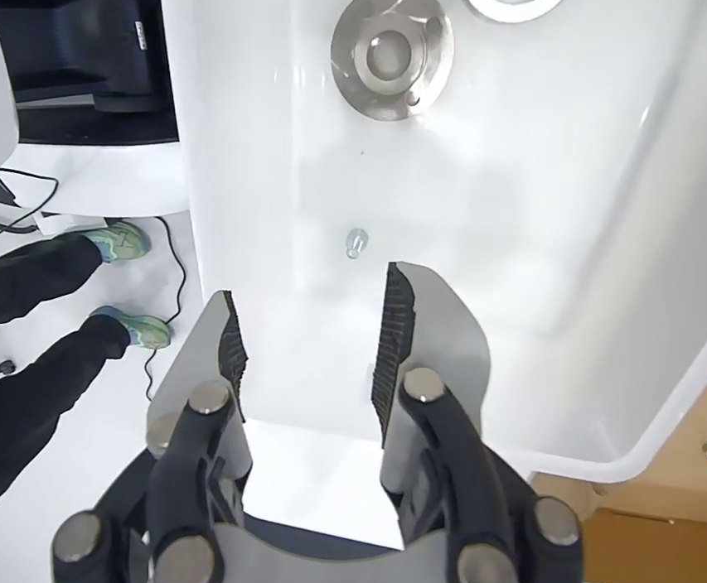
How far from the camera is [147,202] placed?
0.704 meters

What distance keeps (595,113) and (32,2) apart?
2.358 feet

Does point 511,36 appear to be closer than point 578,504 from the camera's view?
Yes

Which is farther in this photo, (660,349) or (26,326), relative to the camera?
(26,326)

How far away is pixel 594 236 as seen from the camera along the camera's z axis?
0.222 m

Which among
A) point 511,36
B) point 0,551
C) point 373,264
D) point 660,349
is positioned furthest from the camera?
point 0,551

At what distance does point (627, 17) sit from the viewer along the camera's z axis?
0.558ft

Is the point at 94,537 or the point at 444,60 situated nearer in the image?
the point at 94,537

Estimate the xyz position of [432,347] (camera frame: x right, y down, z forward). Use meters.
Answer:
(0.018, 0.014, 0.097)

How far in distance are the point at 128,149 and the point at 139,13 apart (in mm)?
201

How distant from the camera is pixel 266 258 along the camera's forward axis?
261mm

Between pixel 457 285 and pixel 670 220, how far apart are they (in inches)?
4.68

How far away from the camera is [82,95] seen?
2.053 feet

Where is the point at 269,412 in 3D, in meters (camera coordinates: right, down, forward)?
(-0.044, 0.062, 0.199)

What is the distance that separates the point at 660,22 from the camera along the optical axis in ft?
0.554

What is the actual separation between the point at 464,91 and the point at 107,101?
2.149ft

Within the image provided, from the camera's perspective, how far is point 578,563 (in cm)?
6.3

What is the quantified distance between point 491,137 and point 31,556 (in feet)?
12.596

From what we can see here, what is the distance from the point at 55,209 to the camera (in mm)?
722

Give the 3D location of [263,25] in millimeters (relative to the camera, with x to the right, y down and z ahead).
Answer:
(-45, -128, 191)

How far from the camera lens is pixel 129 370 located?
4.821 ft

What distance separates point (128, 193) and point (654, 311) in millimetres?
763

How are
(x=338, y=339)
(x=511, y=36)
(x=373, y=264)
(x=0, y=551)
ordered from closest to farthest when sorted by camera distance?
(x=511, y=36), (x=373, y=264), (x=338, y=339), (x=0, y=551)
